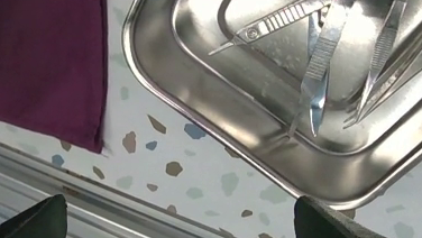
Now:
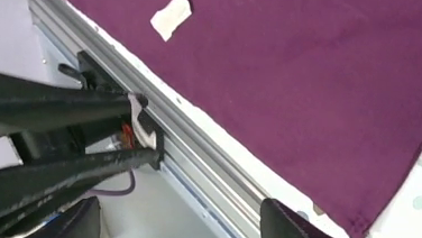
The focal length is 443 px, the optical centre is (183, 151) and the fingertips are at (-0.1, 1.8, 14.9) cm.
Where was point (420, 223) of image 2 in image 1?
[132, 111]
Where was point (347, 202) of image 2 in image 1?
[78, 121]
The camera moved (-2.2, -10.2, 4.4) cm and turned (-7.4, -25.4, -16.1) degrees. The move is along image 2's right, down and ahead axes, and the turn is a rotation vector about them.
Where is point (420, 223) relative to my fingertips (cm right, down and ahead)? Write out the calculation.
In image 1: (132, 111)
Lens distortion: small
Corrected for the turn = (132, 111) rotated by (7.4, 25.4, 16.1) degrees = (356, 64)
Disparity in y = 64 - 223 = -159 px
Pixels from centre = 64 - 151 = -87 px
Depth = (focal length * move down - pixels from centre * move ahead) / disparity = (443 * (-10.2) - (-87) * 4.4) / (-159) = (-4518.6 - (-382.8)) / (-159) = -4135.8 / (-159) = 26.0 cm
Right of the camera = (x - centre x) * depth / focal length = (420 - 183) * 26.0 / 443 = 13.9 cm
Down from the camera = (y - centre y) * depth / focal length = (223 - 151) * 26.0 / 443 = 4.2 cm
Offset = (right, down, depth) - fingertips = (13.9, 4.2, 26.0) - (-0.1, 1.8, 14.9) = (14.0, 2.4, 11.1) cm
Between the fingers? no
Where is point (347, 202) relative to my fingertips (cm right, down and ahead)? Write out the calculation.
In image 1: (78, 121)
Lens distortion: small
Corrected for the turn = (78, 121) rotated by (7.4, 25.4, 16.1) degrees = (296, 62)
Disparity in y = 62 - 202 = -140 px
Pixels from centre = 62 - 151 = -89 px
Depth = (focal length * move down - pixels from centre * move ahead) / disparity = (443 * (-10.2) - (-89) * 4.4) / (-140) = (-4518.6 - (-391.6)) / (-140) = -4127 / (-140) = 29.5 cm
Right of the camera = (x - centre x) * depth / focal length = (347 - 183) * 29.5 / 443 = 10.9 cm
Down from the camera = (y - centre y) * depth / focal length = (202 - 151) * 29.5 / 443 = 3.4 cm
Offset = (right, down, depth) - fingertips = (10.9, 3.4, 29.5) - (-0.1, 1.8, 14.9) = (11.0, 1.6, 14.6) cm
Between the fingers? no
